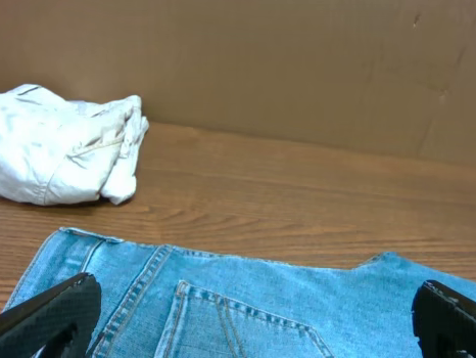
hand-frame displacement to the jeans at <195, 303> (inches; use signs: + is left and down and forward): [2.1, 5.6, 5.0]
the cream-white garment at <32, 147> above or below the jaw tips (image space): above
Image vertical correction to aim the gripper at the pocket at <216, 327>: down
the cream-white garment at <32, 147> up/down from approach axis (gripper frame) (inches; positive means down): 2.4
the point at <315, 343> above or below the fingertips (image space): below
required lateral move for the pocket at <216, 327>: left
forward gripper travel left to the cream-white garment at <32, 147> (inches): 10.5
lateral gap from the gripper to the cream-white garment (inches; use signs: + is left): 9.9
